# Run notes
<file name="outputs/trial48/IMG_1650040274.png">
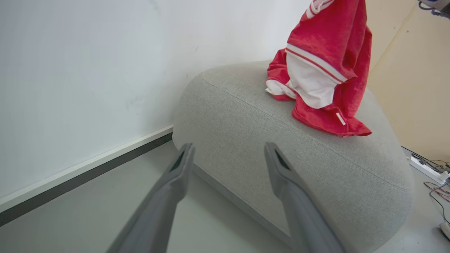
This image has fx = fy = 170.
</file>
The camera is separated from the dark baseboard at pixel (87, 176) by 18.0 inches.
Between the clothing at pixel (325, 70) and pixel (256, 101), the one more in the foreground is the clothing at pixel (325, 70).
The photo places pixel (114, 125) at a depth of 18.0 inches.
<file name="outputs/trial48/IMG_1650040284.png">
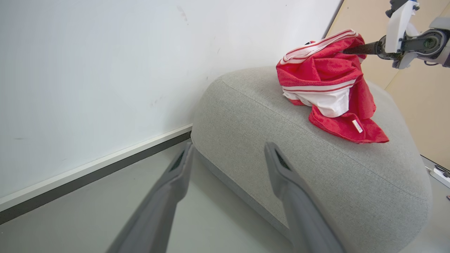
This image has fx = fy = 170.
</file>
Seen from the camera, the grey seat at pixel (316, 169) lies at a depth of 12.9 inches.
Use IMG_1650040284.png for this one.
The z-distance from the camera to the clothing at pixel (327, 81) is 13.8 inches.
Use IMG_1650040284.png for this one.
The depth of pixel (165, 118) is 22.4 inches.
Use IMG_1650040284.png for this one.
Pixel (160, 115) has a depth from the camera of 21.5 inches.
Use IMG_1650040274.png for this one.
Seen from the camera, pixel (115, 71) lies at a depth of 15.2 inches.
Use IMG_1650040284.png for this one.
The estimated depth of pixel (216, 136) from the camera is 18.1 inches.
